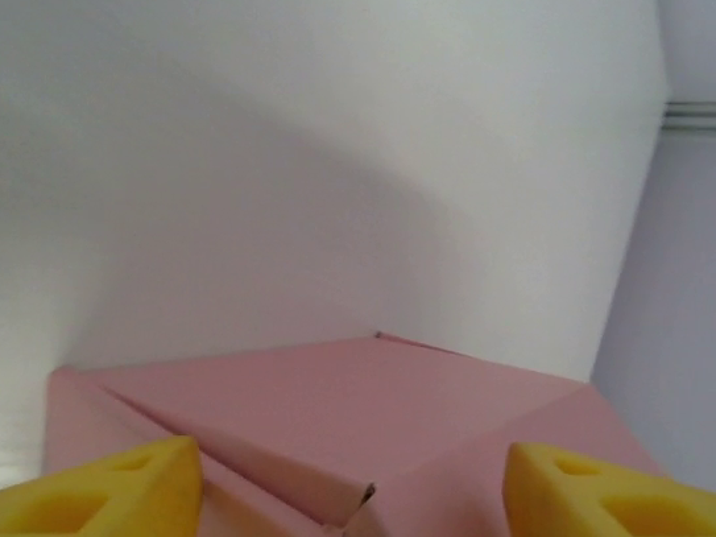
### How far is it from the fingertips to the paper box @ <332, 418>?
My estimate: 0.022 m.

